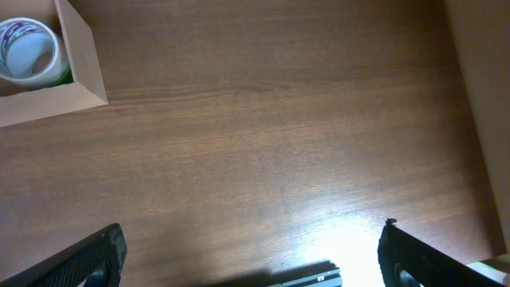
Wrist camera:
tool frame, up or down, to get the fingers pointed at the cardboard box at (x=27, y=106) You'd move down.
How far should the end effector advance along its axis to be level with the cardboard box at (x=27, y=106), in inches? Looks like 10.4 in.
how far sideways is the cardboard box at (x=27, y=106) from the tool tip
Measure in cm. Just about 30.9 cm left.
